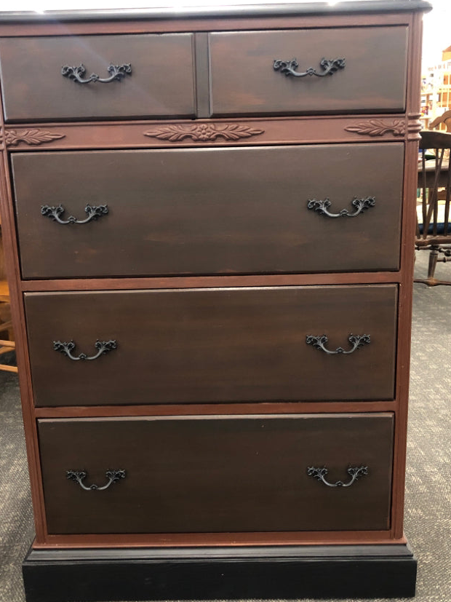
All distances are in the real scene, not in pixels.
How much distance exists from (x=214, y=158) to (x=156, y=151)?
4.5 inches

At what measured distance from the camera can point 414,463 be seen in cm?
185

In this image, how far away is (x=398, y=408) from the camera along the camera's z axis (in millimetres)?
1236

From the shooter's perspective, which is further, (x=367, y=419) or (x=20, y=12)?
(x=367, y=419)

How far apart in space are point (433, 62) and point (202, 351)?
6832 millimetres

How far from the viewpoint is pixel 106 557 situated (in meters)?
1.30

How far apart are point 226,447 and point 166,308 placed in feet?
1.13

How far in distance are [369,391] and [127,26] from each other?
88 centimetres

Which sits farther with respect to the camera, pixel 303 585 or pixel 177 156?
pixel 303 585

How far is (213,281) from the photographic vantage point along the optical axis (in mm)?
1171

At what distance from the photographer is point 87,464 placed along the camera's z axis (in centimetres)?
127

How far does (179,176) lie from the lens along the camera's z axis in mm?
1114

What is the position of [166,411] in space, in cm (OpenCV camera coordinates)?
(-13, 24, 124)

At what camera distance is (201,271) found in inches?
45.8

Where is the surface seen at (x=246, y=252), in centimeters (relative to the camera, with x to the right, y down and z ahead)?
(4, -10, 115)

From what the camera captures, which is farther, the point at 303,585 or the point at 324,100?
the point at 303,585

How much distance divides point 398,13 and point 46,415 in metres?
1.07

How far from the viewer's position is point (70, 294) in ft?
3.83

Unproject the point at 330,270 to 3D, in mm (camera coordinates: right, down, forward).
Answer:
(216, -63, 1162)

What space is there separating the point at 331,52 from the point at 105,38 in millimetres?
423

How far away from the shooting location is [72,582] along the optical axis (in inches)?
51.5
